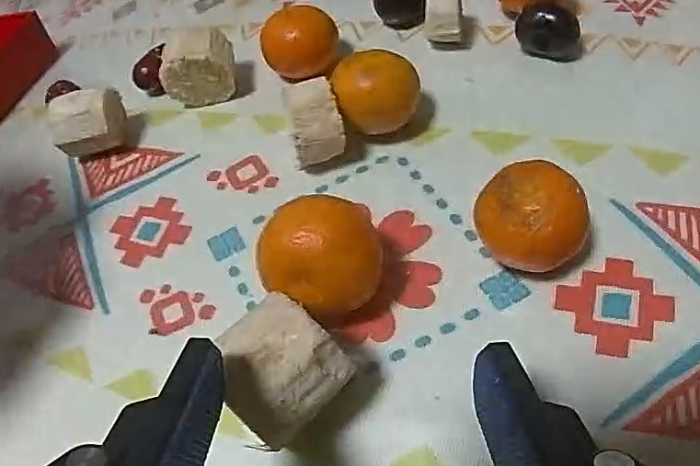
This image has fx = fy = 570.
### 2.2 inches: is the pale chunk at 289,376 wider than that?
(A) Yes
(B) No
(B)

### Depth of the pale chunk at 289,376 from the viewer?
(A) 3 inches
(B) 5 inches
(B)

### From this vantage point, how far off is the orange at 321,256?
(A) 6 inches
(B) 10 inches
(A)

